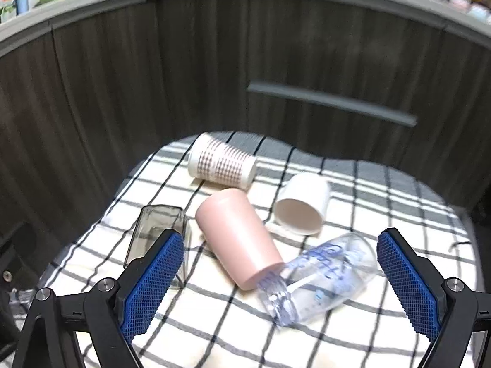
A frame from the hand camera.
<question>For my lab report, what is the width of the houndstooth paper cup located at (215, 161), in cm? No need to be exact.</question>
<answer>It's about 6 centimetres across.</answer>
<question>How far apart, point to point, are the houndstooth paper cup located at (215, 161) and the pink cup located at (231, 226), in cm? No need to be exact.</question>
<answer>About 13 centimetres apart.</answer>
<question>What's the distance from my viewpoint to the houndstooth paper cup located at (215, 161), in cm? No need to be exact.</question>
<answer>I'd estimate 37 centimetres.</answer>
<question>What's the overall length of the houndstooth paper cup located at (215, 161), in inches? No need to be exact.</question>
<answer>I'd put the houndstooth paper cup located at (215, 161) at 4 inches.</answer>
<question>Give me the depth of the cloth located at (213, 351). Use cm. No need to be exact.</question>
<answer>I'd say 21 centimetres.</answer>
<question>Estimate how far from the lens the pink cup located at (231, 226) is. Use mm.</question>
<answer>About 266 millimetres from the camera.</answer>
